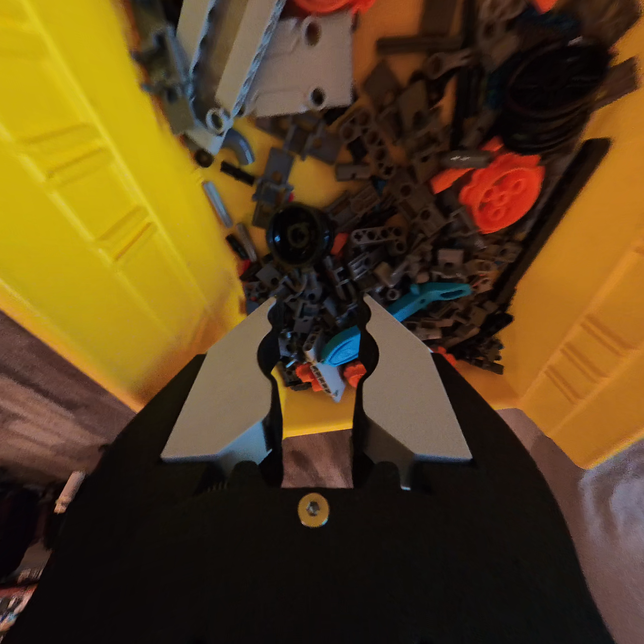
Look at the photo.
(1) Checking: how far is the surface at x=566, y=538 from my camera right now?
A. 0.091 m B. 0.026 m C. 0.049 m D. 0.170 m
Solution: C
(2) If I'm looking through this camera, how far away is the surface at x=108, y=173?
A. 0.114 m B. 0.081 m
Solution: B
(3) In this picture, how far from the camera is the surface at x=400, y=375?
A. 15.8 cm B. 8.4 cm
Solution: B
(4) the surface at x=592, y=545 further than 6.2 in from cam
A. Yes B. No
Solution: A
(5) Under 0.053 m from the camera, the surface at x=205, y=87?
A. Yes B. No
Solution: B
